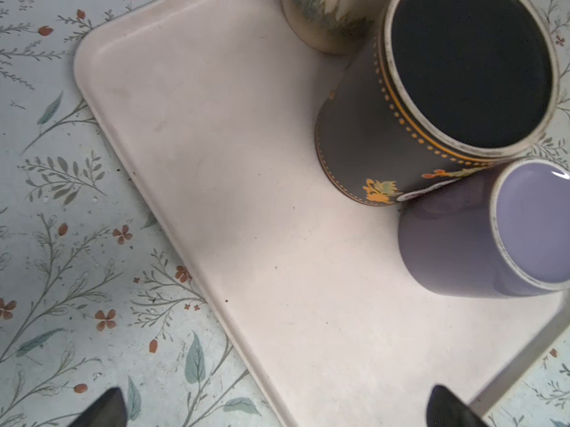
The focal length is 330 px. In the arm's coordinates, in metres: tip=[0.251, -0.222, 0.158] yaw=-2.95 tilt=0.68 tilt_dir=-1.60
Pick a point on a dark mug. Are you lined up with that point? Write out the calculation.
Dark mug: pixel (414, 131)
Spot straight below the gripper: (240, 334)
Error right in the image ~ 0.076 m
Error up in the image ~ 0.100 m
Image right, in the arm's axes = (cos(yaw), sin(yaw)) = (cos(-2.95), sin(-2.95)) = (-0.982, -0.190)
Image up, in the arm's axes = (-sin(yaw), cos(yaw)) = (0.190, -0.982)
Move = error right * image right + error up * image up = 0.076 * (-0.982, -0.190) + 0.100 * (0.190, -0.982) = (-0.056, -0.113) m
Goal = tip + move = (0.251, -0.222) + (-0.056, -0.113) = (0.195, -0.335) m
Distance to move = sqrt((-0.056)**2 + (-0.113)**2) = 0.126 m
Lined up (within 0.02 m)? 0.126 >= 0.02, so no
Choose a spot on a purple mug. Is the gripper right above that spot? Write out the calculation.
Purple mug: pixel (465, 241)
Spot straight below the gripper: (240, 334)
Error right in the image ~ 0.130 m
Error up in the image ~ 0.056 m
Image right, in the arm's axes = (cos(yaw), sin(yaw)) = (cos(-2.95), sin(-2.95)) = (-0.982, -0.190)
Image up, in the arm's axes = (-sin(yaw), cos(yaw)) = (0.190, -0.982)
Move = error right * image right + error up * image up = 0.130 * (-0.982, -0.190) + 0.056 * (0.190, -0.982) = (-0.117, -0.080) m
Goal = tip + move = (0.251, -0.222) + (-0.117, -0.080) = (0.134, -0.302) m
Distance to move = sqrt((-0.117)**2 + (-0.080)**2) = 0.142 m
Lined up (within 0.02 m)? 0.142 >= 0.02, so no
